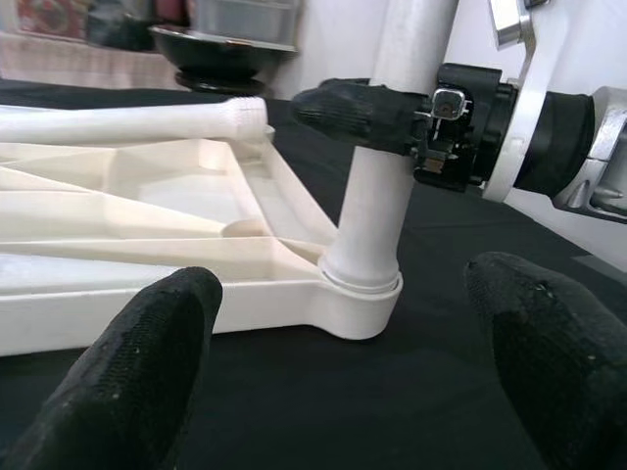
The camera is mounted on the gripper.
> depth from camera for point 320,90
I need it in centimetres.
Its depth is about 18.2 centimetres.
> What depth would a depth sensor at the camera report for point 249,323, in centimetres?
The depth is 22.7 centimetres.
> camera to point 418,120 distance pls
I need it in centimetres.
17.5 centimetres or so.
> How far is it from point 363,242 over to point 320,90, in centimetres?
Roughly 8.8 centimetres in a straight line.
